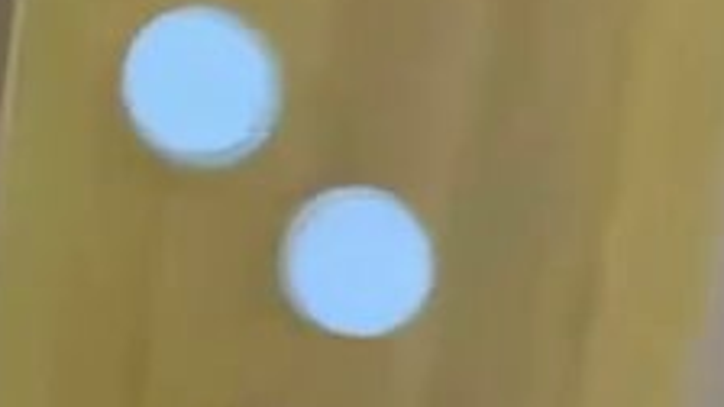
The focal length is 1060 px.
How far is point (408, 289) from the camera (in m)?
0.264
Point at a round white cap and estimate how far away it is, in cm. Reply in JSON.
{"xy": [353, 256], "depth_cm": 26.1}
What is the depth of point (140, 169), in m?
0.323
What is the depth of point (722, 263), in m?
0.349
